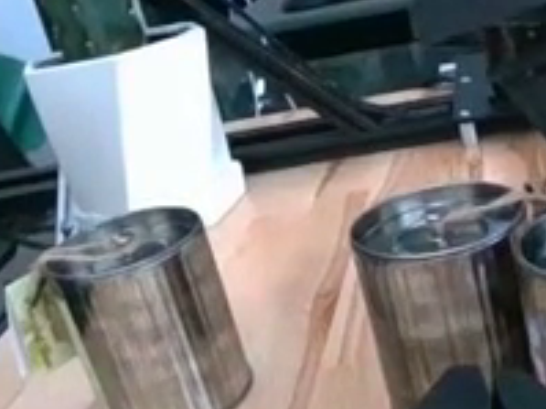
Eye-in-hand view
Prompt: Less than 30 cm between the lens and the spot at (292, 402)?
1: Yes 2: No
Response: 2

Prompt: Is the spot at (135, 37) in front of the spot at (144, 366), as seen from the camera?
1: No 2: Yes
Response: 1

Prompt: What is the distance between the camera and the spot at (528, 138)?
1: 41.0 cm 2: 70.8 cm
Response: 2

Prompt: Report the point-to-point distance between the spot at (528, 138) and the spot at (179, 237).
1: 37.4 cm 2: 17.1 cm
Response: 1

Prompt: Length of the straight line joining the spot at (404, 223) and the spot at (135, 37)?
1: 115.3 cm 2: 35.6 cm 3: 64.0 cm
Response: 2

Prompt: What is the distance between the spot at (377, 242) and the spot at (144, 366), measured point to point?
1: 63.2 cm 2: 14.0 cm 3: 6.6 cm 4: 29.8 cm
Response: 2

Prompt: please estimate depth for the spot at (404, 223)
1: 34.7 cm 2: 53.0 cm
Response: 1

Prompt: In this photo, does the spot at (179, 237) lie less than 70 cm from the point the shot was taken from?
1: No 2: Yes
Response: 2

